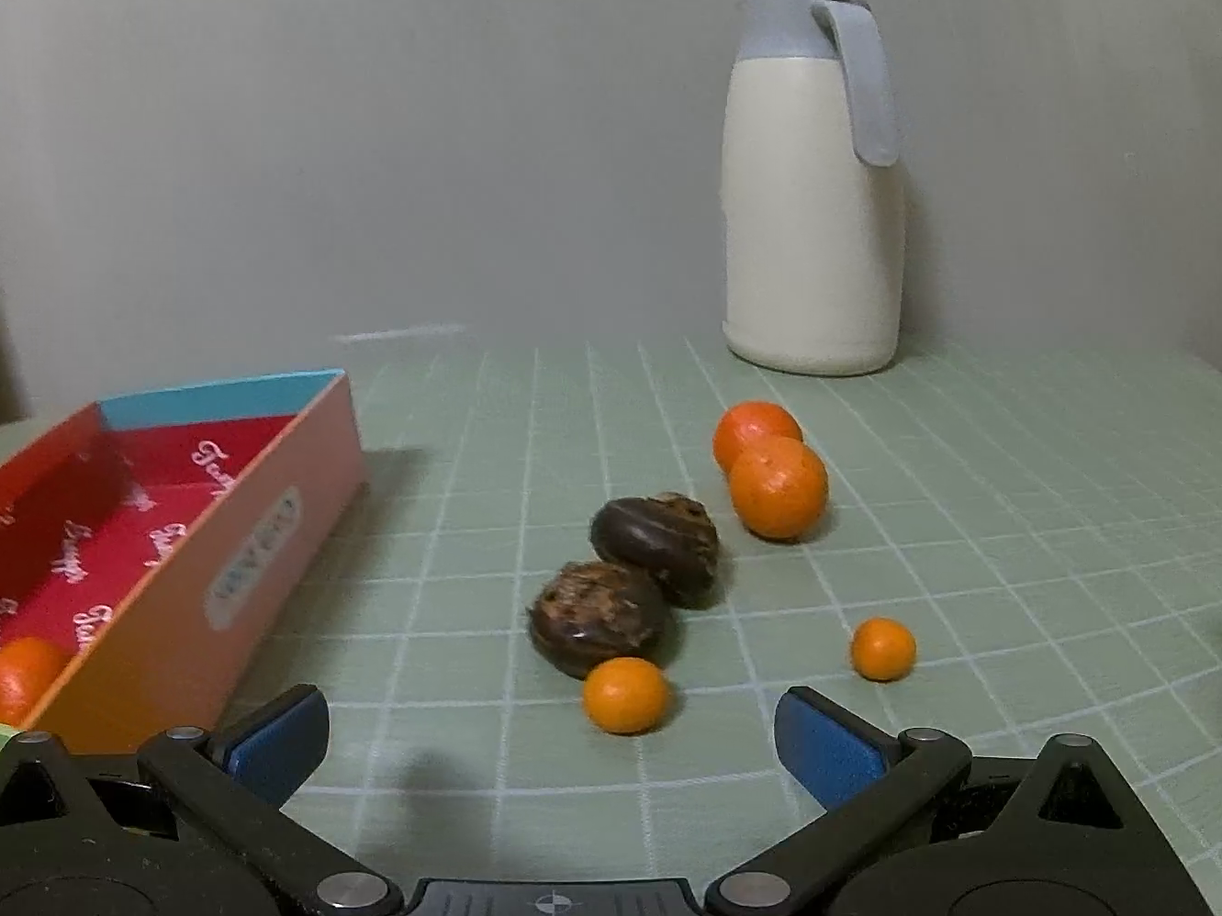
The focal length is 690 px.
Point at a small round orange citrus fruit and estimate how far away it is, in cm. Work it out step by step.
Pixel: (626, 697)
Edge pixels: (582, 696), (676, 696)
Span in the image = 676 − 582 = 94 px
True span ≈ 2.7 cm
Depth = focal length × true span / span in the image = 690 × 2.7 / 94 = 19.8 cm
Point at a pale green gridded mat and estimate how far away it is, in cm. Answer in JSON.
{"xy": [1014, 535], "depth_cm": 25.6}
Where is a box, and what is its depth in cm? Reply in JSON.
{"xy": [166, 621], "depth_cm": 17.3}
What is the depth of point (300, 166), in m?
0.501
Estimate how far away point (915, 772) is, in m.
0.081
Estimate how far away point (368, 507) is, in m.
0.324
